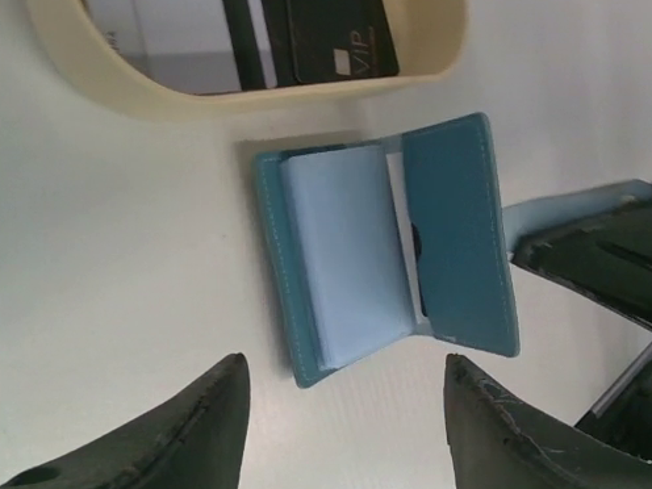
### Tell me how far into the scene the tan tray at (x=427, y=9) sits, measured from the camera. (in m) Roughly is fine. Answer in JSON.
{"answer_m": 0.28}

### gripper to the tan tray: go left or go right? Answer in JSON.
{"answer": "right"}

### Depth to the black card at (x=342, y=45), please. (in m) Roughly is fine. Answer in JSON.
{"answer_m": 0.26}

